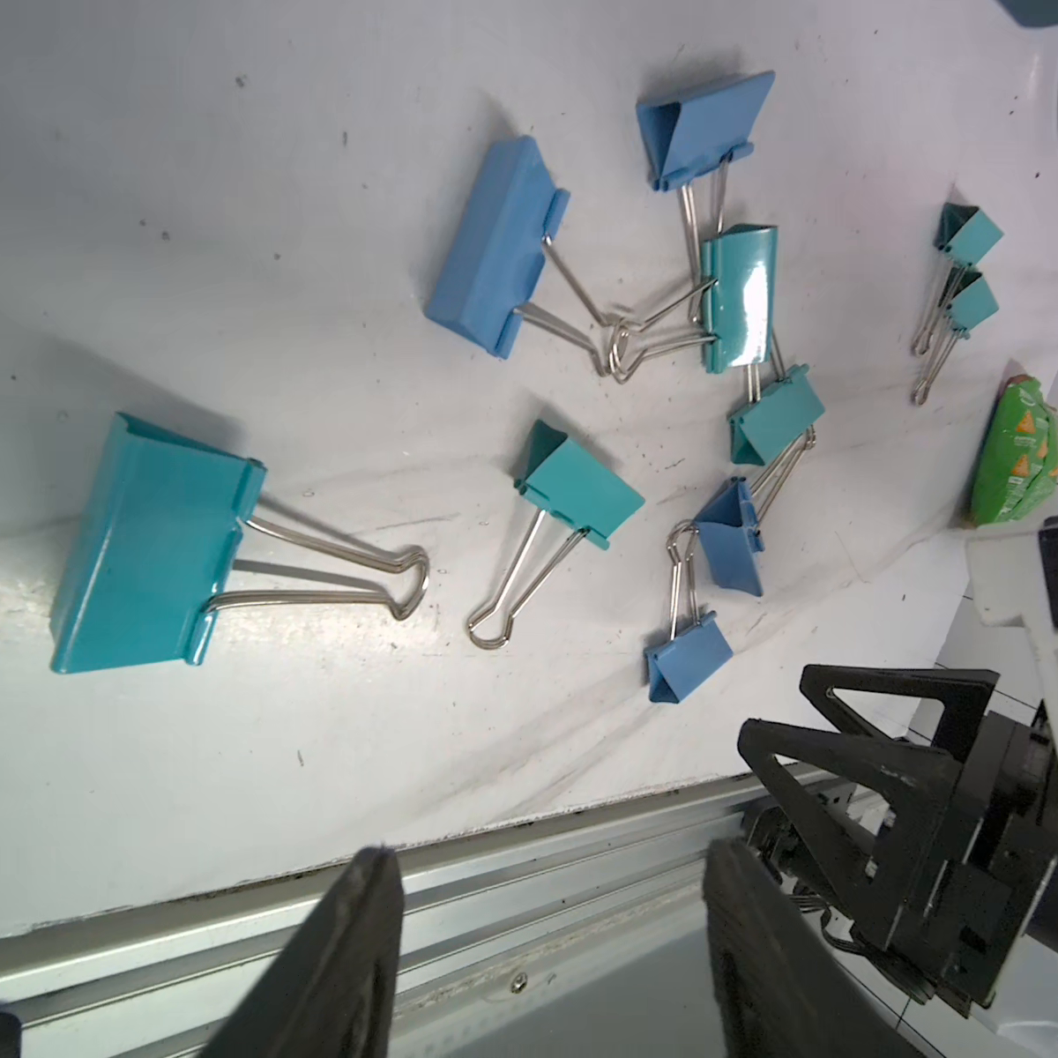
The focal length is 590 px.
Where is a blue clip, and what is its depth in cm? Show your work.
Position in the image: (697, 126)
Endpoints: (700, 86), (722, 161)
Size in the image = sqrt((722 - 700)^2 + (161 - 86)^2) = 78 px
Actual size: about 2.8 cm
Distance = focal length * actual size / size in the image = 590 * 2.8 / 78 = 21.2 cm
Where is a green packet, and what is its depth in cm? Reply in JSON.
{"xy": [1021, 450], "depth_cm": 51.4}
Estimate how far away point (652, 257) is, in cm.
22.5
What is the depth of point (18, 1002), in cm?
16.5
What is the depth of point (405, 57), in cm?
15.3
